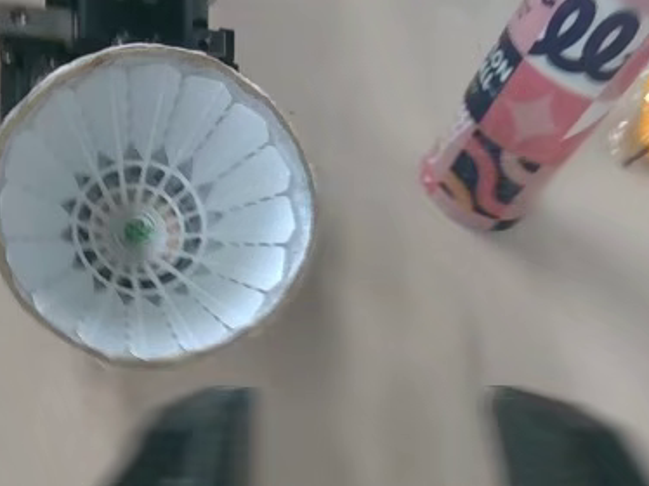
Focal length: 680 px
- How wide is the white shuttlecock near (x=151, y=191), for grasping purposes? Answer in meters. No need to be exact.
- roughly 0.07 m
